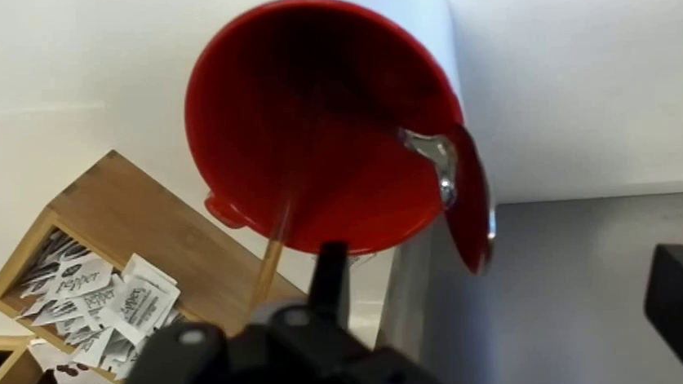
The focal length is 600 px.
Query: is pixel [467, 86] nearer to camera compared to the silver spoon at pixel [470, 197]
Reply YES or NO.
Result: NO
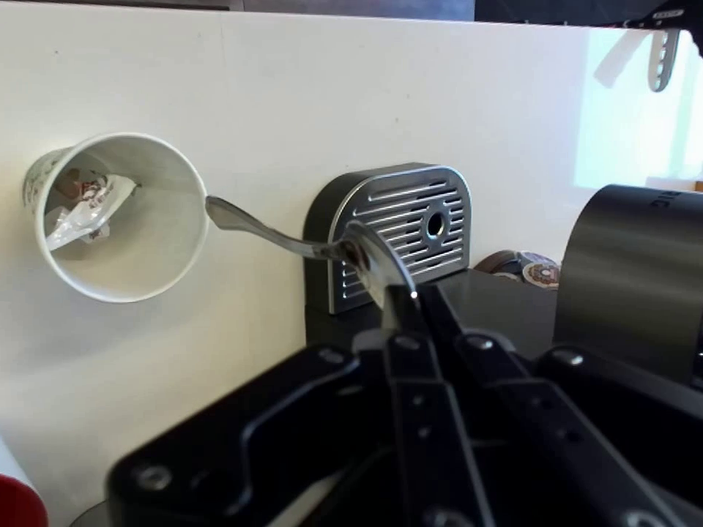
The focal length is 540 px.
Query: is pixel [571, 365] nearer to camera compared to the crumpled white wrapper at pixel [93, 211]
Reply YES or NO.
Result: YES
